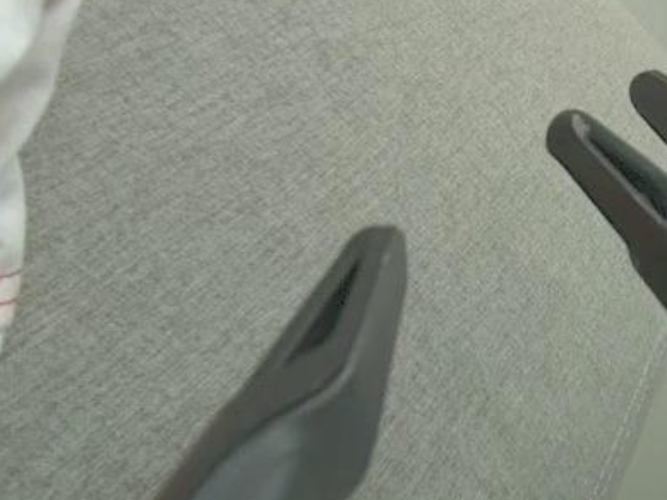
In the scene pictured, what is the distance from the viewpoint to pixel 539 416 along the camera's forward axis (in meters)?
0.245

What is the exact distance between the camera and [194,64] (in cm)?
23.6

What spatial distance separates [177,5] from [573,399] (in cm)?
16.5

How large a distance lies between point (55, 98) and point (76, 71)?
0.036 feet

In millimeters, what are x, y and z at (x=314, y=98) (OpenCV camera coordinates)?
(-5, -45, 253)

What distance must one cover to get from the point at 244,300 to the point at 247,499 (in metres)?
0.135

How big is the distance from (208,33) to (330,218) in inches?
2.47

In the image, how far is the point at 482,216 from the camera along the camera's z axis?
0.877ft

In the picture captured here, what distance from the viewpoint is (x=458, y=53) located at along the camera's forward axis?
0.304 metres

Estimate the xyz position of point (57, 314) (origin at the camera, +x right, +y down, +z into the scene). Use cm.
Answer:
(-5.3, 1.2, 18.4)

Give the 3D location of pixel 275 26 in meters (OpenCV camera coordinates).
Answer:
(-0.017, -0.068, 0.260)

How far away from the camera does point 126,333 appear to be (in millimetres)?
189

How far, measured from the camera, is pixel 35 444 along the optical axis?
17.0cm

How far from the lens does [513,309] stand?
0.844 ft

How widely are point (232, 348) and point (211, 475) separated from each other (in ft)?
0.408

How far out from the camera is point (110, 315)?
18.9cm

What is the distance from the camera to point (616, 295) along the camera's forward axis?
293mm
